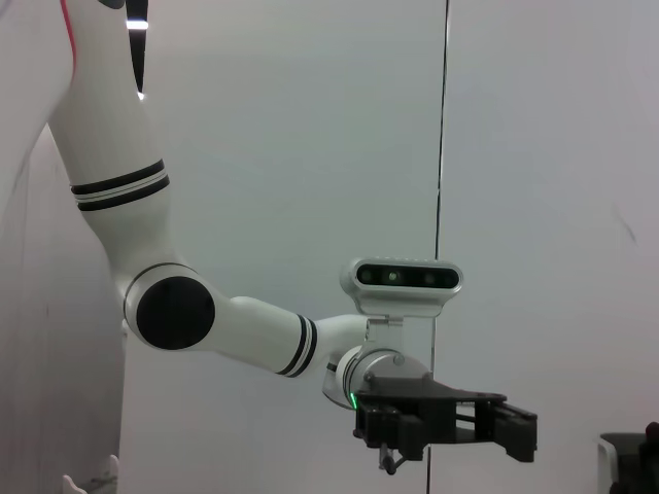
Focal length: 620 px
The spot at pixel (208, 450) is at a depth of 0.80 m.
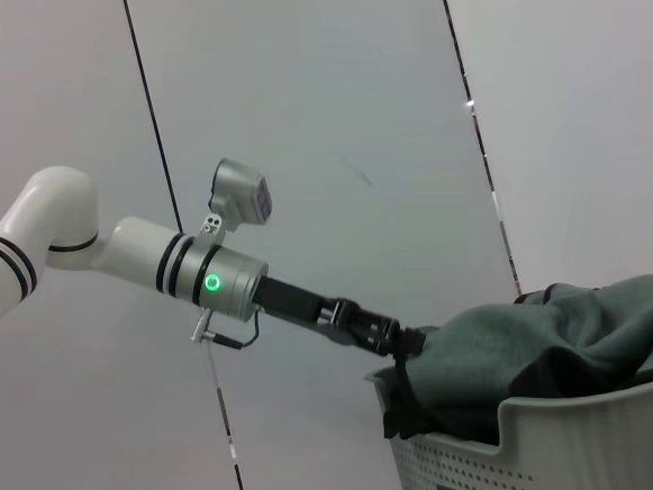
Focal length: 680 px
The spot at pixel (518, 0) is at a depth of 0.77 m.
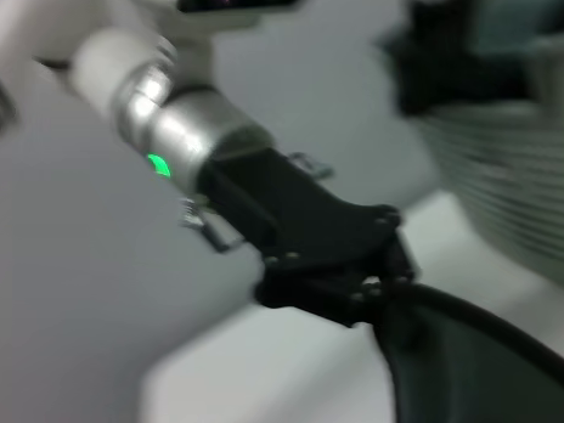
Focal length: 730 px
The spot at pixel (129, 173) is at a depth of 0.76 m.
